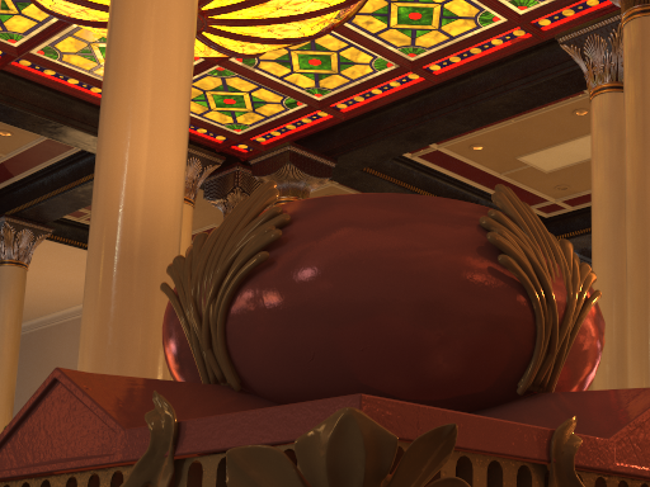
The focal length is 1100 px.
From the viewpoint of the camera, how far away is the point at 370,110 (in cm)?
1133

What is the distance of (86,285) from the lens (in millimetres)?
4366

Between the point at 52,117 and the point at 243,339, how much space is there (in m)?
11.0

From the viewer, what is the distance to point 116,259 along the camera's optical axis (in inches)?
170

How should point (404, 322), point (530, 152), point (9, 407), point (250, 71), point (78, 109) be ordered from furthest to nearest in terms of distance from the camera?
point (9, 407) → point (530, 152) → point (78, 109) → point (250, 71) → point (404, 322)

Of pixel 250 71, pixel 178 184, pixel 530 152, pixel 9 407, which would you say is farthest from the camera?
pixel 9 407

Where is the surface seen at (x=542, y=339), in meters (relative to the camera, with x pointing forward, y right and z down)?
(0.63, 0.13, 0.06)

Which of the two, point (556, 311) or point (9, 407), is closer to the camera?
point (556, 311)

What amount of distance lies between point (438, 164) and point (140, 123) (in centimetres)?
843

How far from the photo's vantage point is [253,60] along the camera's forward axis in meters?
10.5

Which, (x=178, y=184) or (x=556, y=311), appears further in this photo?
(x=178, y=184)

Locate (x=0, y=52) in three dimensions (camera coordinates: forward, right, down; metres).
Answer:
(10.64, -2.91, -1.69)

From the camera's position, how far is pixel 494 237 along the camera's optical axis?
2.06ft

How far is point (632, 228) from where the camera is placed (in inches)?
286

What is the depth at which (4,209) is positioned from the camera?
14.2m

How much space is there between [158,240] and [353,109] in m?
7.15

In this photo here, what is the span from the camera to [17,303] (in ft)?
45.8

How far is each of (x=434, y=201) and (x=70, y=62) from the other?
1048cm

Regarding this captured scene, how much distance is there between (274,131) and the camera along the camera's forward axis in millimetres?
11972

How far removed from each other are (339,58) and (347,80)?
0.43 meters

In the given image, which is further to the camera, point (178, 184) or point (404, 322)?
point (178, 184)

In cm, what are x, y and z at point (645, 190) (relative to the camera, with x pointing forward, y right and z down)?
(728, 214, -36)

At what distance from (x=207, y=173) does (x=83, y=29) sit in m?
2.24
